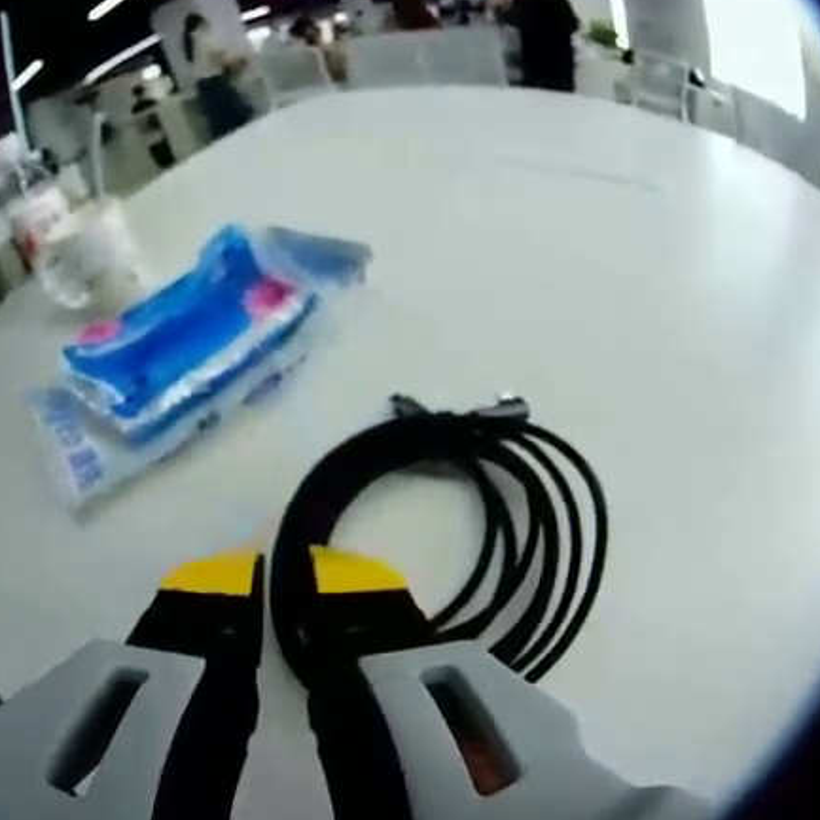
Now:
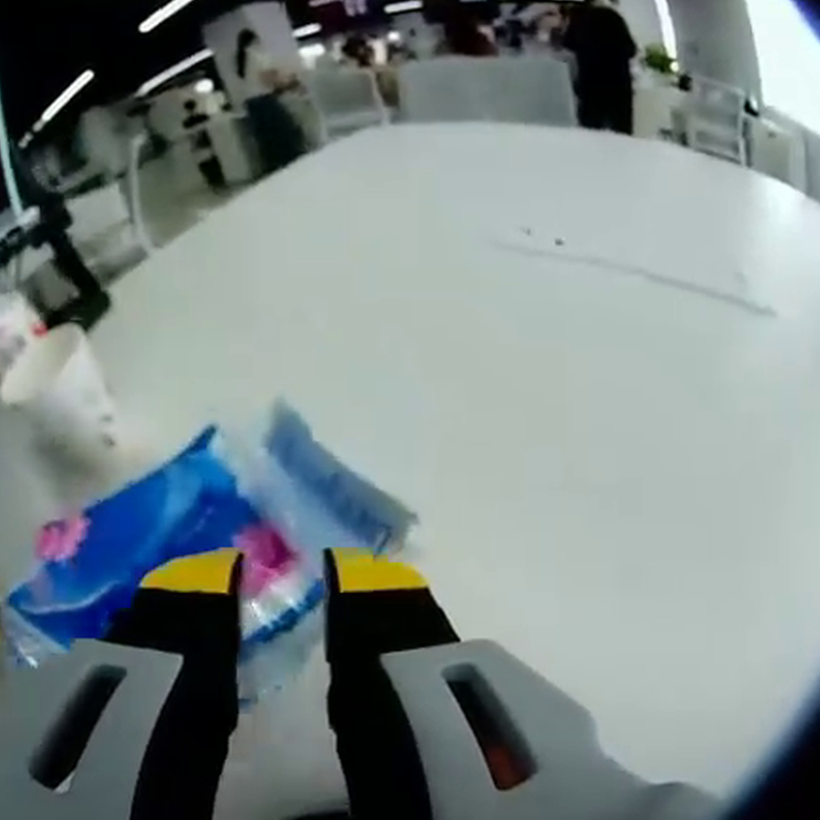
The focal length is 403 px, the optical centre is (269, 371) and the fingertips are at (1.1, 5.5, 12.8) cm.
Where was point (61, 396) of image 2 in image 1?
[98, 236]
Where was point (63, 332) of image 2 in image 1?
[93, 205]
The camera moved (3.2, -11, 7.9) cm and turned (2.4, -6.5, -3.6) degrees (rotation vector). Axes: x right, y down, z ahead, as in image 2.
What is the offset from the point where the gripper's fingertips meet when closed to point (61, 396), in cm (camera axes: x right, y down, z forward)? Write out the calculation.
Match in image 1: (98, 236)
Lens distortion: too large to triangulate
Depth by eye ≈ 20.3 cm
Right of the camera ≈ -11.6 cm
Down from the camera ≈ 1.4 cm
Offset = (right, down, depth) - fingertips = (-11.6, 1.4, 20.3) - (1.1, 5.5, 12.8) = (-12.7, -4.1, 7.5) cm
Would the fingertips close on that exact spot? no
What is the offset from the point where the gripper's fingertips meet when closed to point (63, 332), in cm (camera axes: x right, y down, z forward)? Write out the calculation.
Match in image 1: (93, 205)
Lens distortion: too large to triangulate
Depth by eye ≈ 23.7 cm
Right of the camera ≈ -13.4 cm
Down from the camera ≈ -2.6 cm
Offset = (right, down, depth) - fingertips = (-13.4, -2.6, 23.7) - (1.1, 5.5, 12.8) = (-14.5, -8.1, 10.9) cm
Would the fingertips close on that exact spot? no
